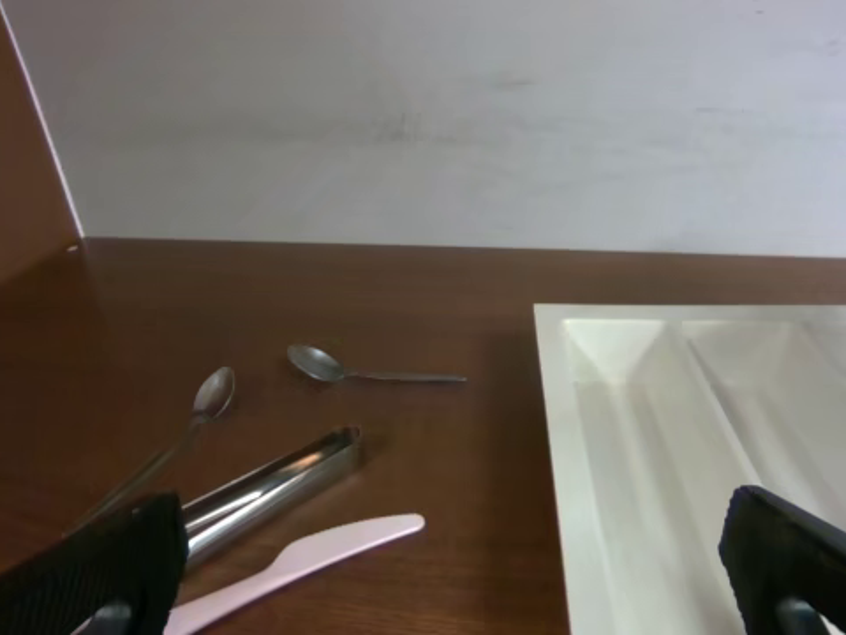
The gap between the jaw tips and the spoon located at (309, 358) is about 34.4 cm.
